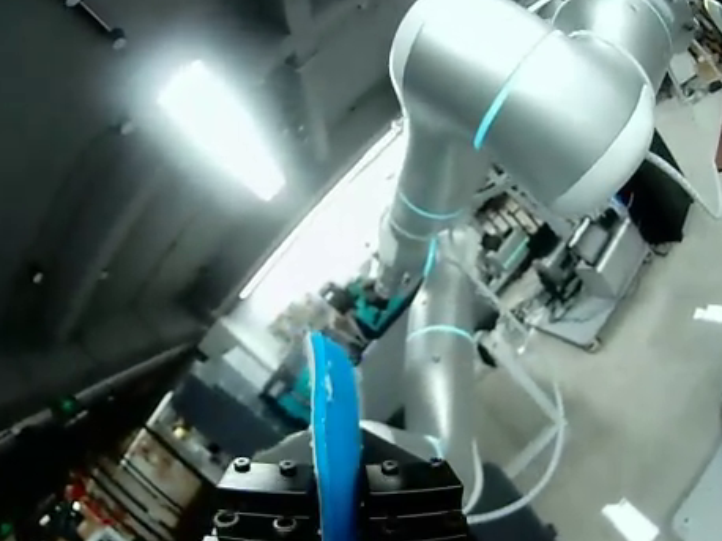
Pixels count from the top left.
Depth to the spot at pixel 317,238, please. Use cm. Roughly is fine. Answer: 490cm
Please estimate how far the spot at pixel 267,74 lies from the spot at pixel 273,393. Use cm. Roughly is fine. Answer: 264cm
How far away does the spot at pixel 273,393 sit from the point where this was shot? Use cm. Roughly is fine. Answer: 181cm
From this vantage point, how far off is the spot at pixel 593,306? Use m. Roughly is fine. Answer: 1.57m
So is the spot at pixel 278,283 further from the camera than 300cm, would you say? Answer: Yes
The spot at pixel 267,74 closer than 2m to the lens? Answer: No
